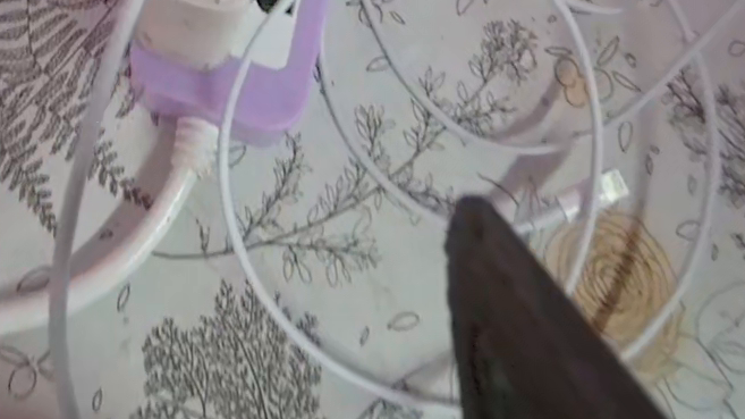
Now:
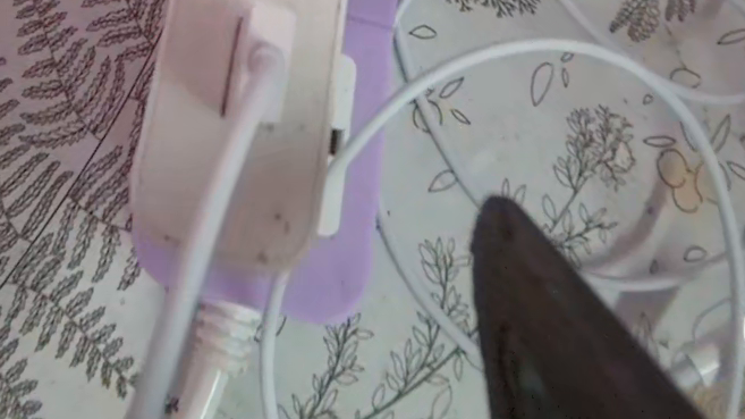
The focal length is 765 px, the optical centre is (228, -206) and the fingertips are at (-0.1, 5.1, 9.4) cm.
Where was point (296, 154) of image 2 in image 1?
out of view
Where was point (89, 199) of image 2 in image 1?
[98, 50]
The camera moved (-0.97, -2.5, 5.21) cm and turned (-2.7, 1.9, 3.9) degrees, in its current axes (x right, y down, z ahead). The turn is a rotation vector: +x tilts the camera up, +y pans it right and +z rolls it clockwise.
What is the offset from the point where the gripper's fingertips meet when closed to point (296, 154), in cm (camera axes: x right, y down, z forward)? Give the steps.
In image 1: out of view, so can't triangulate
Depth: about 10.5 cm
Right of the camera: about 0.9 cm
Down from the camera: about 4.6 cm
From the fingertips = (right, down, depth) - fingertips = (0.9, 4.6, 10.5) - (-0.1, 5.1, 9.4) = (1.0, -0.5, 1.1) cm
If I closed now, would that point be between the fingertips? maybe
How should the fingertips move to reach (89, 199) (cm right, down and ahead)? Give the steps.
In image 1: (98, 50)
Lens distortion: small
Corrected for the turn = (98, 50) rotated by (2.7, -1.9, -3.9) degrees = (90, 21)
Disparity in y = 21 - 199 = -178 px
Pixels from centre = 21 - (-206) = 227 px
Depth = (focal length * move down - pixels from centre * move ahead) / disparity = (765 * (-2.5) - 227 * 5.21) / (-178) = (-1912.5 - 1182.67) / (-178) = -3095.17 / (-178) = 17.4 cm
Right of the camera: about -3.2 cm
Down from the camera: about 8.6 cm
From the fingertips = (right, down, depth) - fingertips = (-3.2, 8.6, 17.4) - (-0.1, 5.1, 9.4) = (-3.1, 3.5, 8.0) cm
If I closed now, would that point be between the fingertips? no
